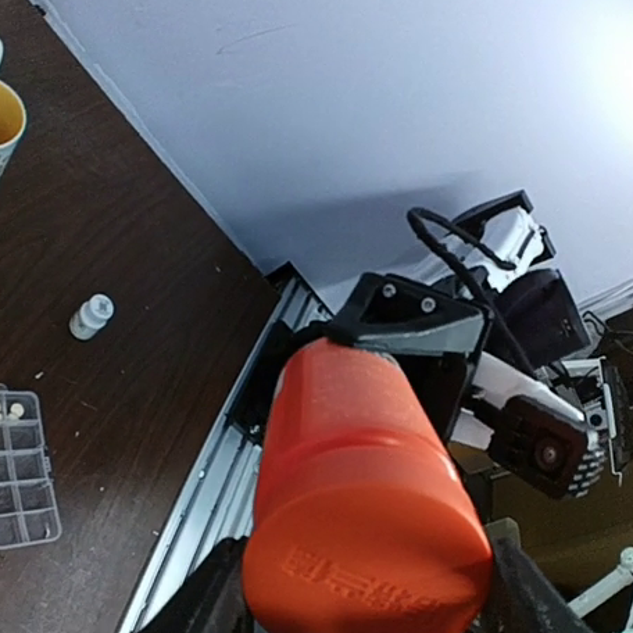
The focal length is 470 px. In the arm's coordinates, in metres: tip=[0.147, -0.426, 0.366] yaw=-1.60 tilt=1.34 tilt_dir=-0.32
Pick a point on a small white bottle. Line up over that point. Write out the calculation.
Small white bottle: at (96, 310)
Where the gripper would land: (365, 566)
Error right in the image ≈ -0.028 m
Error up in the image ≈ 0.249 m
Image right, in the arm's axes = (cos(yaw), sin(yaw)) = (cos(-1.60), sin(-1.60)) = (-0.029, -1.000)
Image up, in the arm's axes = (-sin(yaw), cos(yaw)) = (1.000, -0.029)
Move = error right × image right + error up × image up = -0.028 × (-0.029, -1.000) + 0.249 × (1.000, -0.029) = (0.250, 0.021) m
Goal = tip + move = (0.147, -0.426) + (0.250, 0.021) = (0.397, -0.405) m
Distance to move = √(0.250² + 0.021²) = 0.251 m
Lined up already (within 0.02 m)? 0.251 ≥ 0.02, so no
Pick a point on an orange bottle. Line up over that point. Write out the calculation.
Orange bottle: at (368, 549)
Where the gripper would land: (365, 566)
Error right in the image ≈ -0.010 m
Error up in the image ≈ 0.000 m
Image right, in the arm's axes = (cos(yaw), sin(yaw)) = (cos(-1.60), sin(-1.60)) = (-0.029, -1.000)
Image up, in the arm's axes = (-sin(yaw), cos(yaw)) = (1.000, -0.029)
Move = error right × image right + error up × image up = -0.010 × (-0.029, -1.000) + 0.000 × (1.000, -0.029) = (0.000, 0.010) m
Goal = tip + move = (0.147, -0.426) + (0.000, 0.010) = (0.147, -0.416) m
Distance to move = √(0.000² + 0.010²) = 0.010 m
Lined up already (within 0.02 m)? 0.010 < 0.02, so yes
